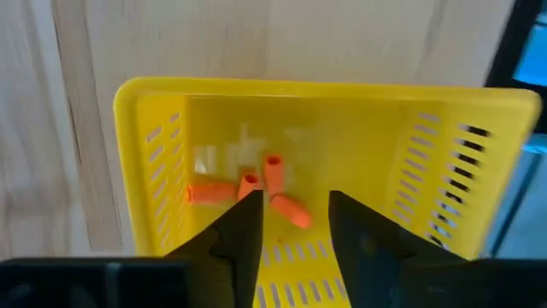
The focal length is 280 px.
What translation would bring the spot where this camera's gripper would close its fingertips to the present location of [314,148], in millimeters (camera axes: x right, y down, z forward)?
(12, -24, 52)

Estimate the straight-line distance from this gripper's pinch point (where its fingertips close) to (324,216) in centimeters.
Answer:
7.7

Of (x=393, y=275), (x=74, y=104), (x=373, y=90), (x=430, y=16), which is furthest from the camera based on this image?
(x=430, y=16)

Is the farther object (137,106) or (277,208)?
(277,208)

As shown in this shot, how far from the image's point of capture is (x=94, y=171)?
13.8 centimetres

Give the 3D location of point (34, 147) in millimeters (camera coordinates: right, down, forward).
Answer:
(-113, -4, 128)

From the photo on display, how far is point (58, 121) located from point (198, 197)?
74 mm

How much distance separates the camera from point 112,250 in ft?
0.513

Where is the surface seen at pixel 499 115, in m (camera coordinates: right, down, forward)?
(0.100, -0.018, 0.122)

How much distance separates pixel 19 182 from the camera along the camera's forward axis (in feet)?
0.433

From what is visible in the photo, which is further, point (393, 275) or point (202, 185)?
point (202, 185)

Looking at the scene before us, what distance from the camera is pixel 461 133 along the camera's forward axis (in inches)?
5.53

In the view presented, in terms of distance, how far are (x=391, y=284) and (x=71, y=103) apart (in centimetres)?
14.5

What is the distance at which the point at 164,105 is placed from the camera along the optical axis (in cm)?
10.6

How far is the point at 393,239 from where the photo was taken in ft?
0.221

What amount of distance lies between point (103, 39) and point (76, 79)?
0.071ft

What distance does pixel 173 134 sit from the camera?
0.118m

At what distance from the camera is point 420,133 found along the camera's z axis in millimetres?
163

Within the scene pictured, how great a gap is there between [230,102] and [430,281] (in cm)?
11.6

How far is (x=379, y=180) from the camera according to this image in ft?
0.594

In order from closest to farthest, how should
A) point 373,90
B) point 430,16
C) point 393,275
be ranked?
point 393,275, point 373,90, point 430,16

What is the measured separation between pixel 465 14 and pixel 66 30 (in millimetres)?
201

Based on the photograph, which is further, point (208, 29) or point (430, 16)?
point (430, 16)

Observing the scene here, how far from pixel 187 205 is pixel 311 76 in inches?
3.76

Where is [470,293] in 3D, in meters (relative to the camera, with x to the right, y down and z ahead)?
(0.029, 0.020, 0.041)

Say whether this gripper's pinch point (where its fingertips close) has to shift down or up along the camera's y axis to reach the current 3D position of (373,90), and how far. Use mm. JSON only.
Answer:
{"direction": "up", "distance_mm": 40}

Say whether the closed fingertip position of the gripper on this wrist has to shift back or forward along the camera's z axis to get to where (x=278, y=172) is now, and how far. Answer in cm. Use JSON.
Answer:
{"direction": "forward", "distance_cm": 4.6}
